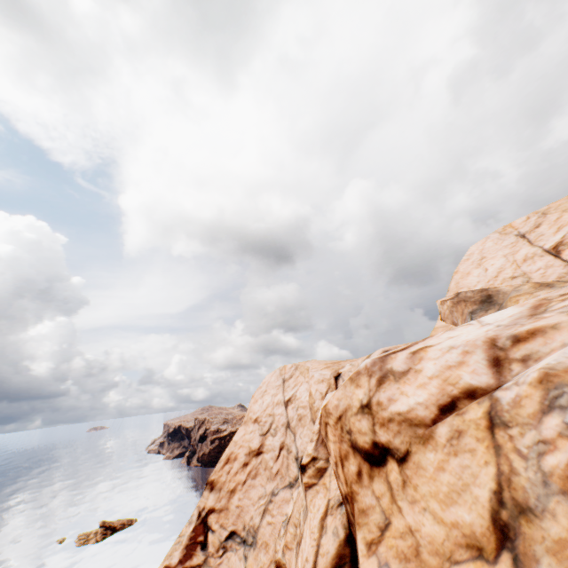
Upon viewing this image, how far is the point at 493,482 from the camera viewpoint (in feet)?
27.0

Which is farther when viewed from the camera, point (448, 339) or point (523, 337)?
point (448, 339)

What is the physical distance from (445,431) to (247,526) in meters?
41.0

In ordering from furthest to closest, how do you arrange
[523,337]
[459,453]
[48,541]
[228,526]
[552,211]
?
[48,541], [228,526], [552,211], [523,337], [459,453]

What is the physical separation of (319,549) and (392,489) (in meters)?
8.13

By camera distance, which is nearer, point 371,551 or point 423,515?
point 423,515

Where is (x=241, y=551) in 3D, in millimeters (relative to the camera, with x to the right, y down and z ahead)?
(-5520, 35038, 37188)

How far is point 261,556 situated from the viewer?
33.9 meters

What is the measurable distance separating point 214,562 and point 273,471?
531 inches

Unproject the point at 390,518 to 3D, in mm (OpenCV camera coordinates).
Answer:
(4157, 9124, 11039)

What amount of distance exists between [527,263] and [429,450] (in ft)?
90.5

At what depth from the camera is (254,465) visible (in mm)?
43219

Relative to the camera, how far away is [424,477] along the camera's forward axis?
10078 millimetres

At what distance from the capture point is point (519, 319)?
35.7 ft

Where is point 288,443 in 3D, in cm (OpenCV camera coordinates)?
(70, 2293, 4088)

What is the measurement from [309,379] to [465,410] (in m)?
33.4

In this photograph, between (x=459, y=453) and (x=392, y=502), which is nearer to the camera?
(x=459, y=453)

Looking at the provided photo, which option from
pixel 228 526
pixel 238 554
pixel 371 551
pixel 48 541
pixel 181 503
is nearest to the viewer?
pixel 371 551

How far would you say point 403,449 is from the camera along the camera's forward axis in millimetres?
11109

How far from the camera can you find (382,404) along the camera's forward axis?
12.3 meters

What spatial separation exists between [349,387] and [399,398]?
2.76m

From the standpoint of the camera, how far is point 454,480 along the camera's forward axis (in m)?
9.21

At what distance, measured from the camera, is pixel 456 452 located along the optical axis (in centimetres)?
937
